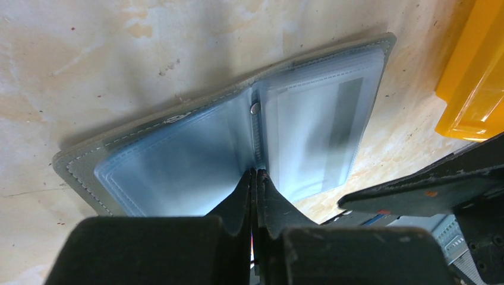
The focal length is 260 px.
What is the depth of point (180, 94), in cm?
10.1
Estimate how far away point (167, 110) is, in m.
0.101
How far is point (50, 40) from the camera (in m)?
0.071
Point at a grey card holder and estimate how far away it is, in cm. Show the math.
Position in the image: (282, 123)
Endpoints: (84, 199), (373, 103)
Size in pixels = √((373 − 84)² + (199 − 103)²) = 305 px
Physical size ≈ 14.4 cm
Depth = focal length × physical size ÷ size in pixels = 260 × 14.4 ÷ 305 = 12.3 cm
